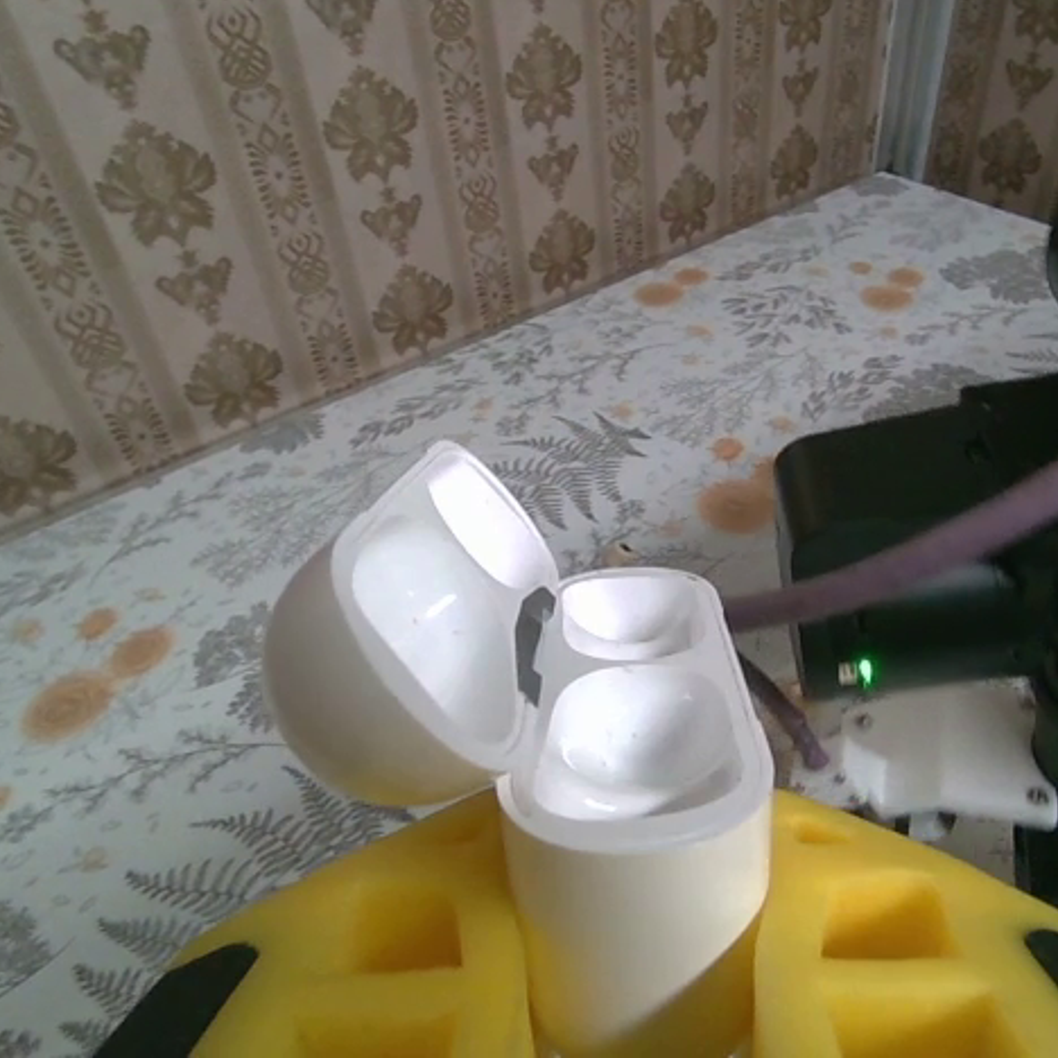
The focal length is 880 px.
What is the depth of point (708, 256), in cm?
76.8
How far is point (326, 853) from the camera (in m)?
0.369
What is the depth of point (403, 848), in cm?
7.5
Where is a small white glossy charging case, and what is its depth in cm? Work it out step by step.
Position in the image: (437, 668)
Edges: (366, 514), (744, 943)
Size in the image = √((744 - 366)² + (943 - 514)²) = 572 px
True size ≈ 4.5 cm
Depth = focal length × true size / size in the image = 880 × 4.5 / 572 = 6.9 cm
